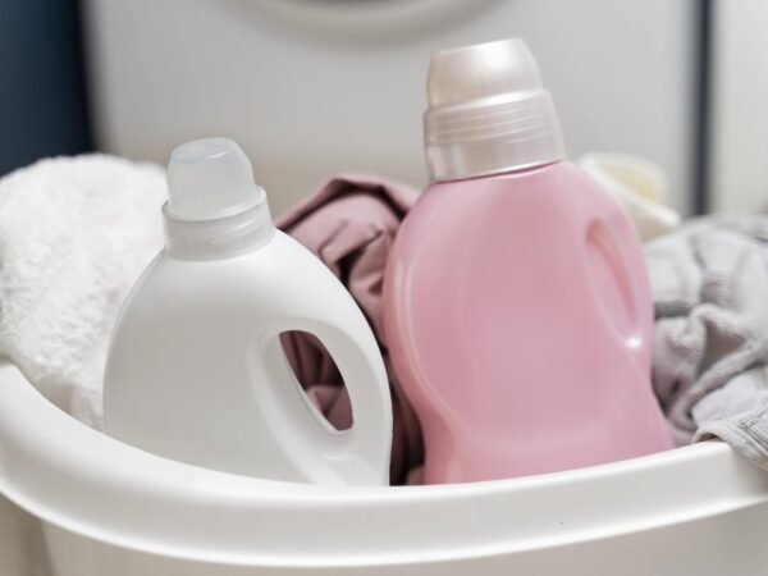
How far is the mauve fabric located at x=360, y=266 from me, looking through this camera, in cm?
~85 centimetres
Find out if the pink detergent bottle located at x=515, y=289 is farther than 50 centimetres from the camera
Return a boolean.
true
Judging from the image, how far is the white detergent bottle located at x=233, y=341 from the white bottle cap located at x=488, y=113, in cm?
~20 centimetres
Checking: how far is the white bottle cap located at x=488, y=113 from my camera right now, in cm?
~78 centimetres
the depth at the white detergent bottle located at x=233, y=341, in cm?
~72 centimetres
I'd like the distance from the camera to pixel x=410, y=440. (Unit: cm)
~86 centimetres
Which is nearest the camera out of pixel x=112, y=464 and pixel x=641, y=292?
pixel x=112, y=464
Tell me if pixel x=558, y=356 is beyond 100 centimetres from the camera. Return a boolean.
false
